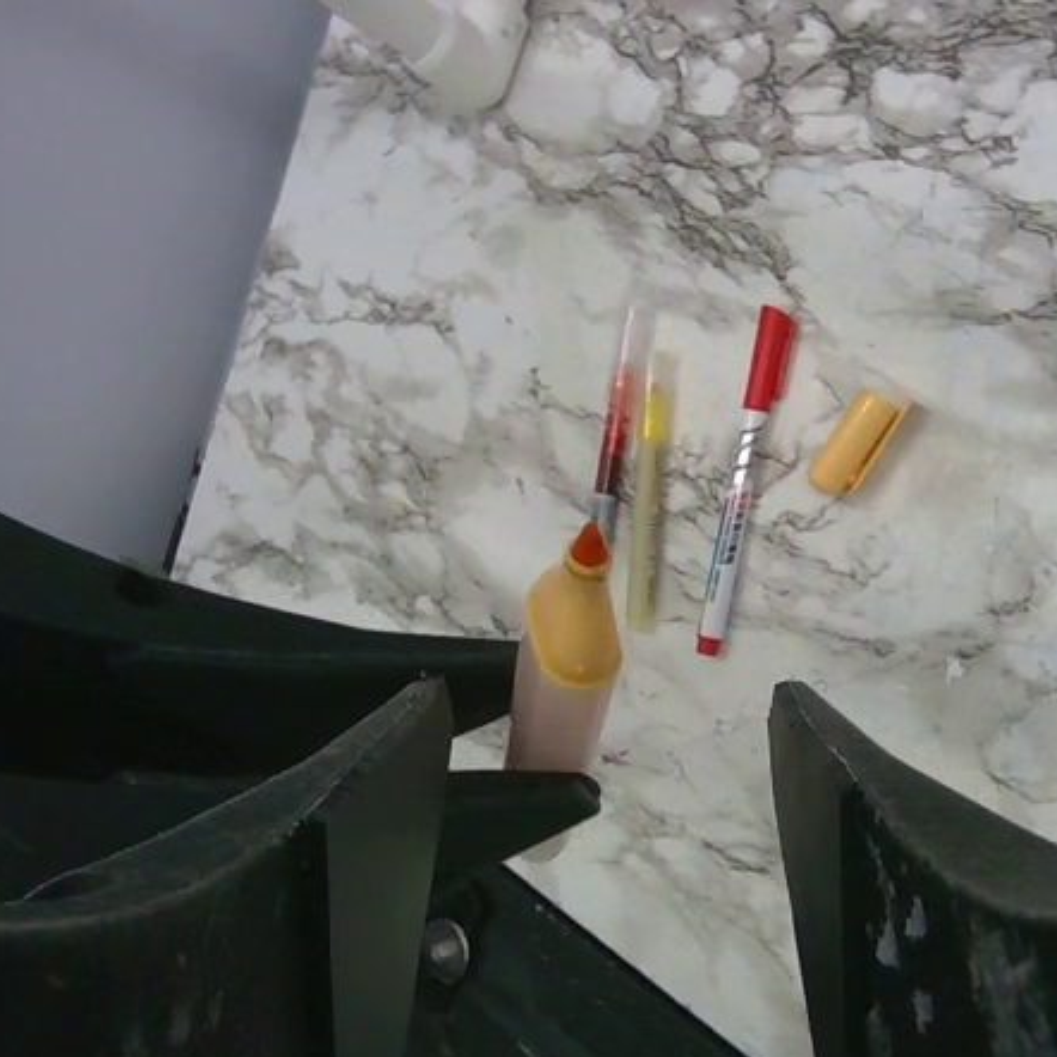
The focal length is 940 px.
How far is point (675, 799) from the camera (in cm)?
39.4
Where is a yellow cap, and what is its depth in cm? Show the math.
Location: (871, 417)
Endpoints: (823, 492), (884, 400)
Size in pixels = √((884 − 823)² + (492 − 400)²) = 110 px
True size ≈ 3.9 cm
Depth = focal length × true size ÷ size in pixels = 940 × 3.9 ÷ 110 = 33.3 cm
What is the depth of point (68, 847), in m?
0.126
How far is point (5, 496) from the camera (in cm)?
57.1
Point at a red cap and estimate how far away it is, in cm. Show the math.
Location: (776, 328)
Endpoints: (761, 409), (779, 313)
Size in pixels = √((779 − 761)² + (409 − 313)²) = 98 px
True size ≈ 3.8 cm
Depth = focal length × true size ÷ size in pixels = 940 × 3.8 ÷ 98 = 36.4 cm
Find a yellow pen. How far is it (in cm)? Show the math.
Location: (661, 376)
Endpoints: (639, 630), (659, 355)
Size in pixels = √((659 − 639)² + (630 − 355)²) = 276 px
True size ≈ 12.0 cm
Depth = focal length × true size ÷ size in pixels = 940 × 12.0 ÷ 276 = 40.9 cm
